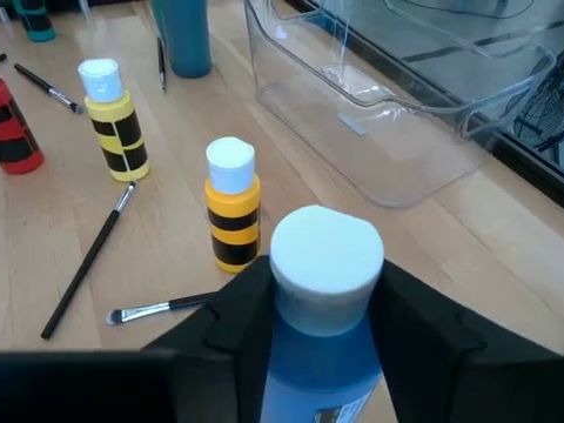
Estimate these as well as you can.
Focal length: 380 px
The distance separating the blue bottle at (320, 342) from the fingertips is 21 millimetres.
